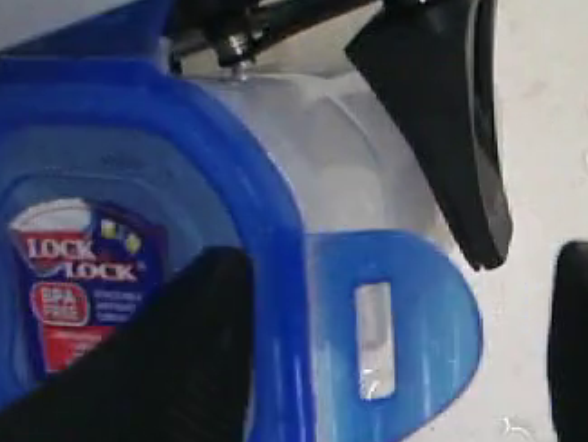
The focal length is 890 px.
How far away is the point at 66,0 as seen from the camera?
13.6 cm

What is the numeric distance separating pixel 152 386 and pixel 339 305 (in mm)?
71

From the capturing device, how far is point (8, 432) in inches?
3.01

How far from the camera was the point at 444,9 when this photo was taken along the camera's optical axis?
0.638ft

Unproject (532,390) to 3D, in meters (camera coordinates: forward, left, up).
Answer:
(0.340, -0.090, -0.063)

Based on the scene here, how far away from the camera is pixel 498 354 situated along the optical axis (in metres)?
0.338

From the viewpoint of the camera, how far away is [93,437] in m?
0.075

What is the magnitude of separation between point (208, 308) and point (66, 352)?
7.1 cm

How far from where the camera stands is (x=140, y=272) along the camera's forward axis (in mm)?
156

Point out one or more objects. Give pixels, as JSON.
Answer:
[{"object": "tall clear plastic container", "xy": [313, 129]}]

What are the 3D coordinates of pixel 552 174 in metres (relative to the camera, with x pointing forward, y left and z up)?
(0.329, -0.097, 0.017)

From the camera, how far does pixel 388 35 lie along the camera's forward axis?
0.200 m

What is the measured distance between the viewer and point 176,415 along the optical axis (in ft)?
0.285

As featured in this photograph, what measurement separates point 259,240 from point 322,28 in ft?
0.615
